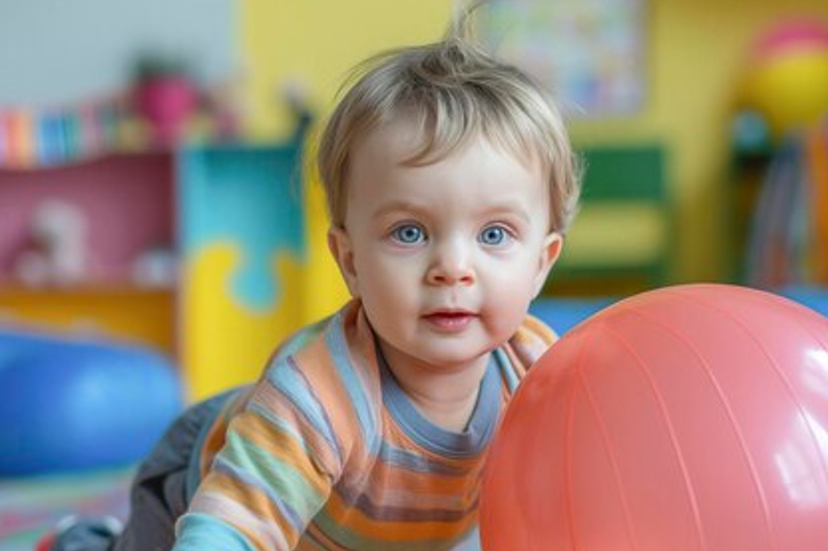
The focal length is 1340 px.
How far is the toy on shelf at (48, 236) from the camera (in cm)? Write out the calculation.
Edges: (50, 198), (50, 285)
Physical span ≈ 32.6 cm
Span in the image = 285 − 198 = 87 px
Distance = focal length × physical span ÷ span in the image = 1340 × 32.6 ÷ 87 = 502.1 cm
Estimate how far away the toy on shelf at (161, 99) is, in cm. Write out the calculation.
Edges: (165, 58), (165, 145)
Physical span ≈ 32.2 cm
Span in the image = 145 − 58 = 87 px
Distance = focal length × physical span ÷ span in the image = 1340 × 32.2 ÷ 87 = 496.0 cm
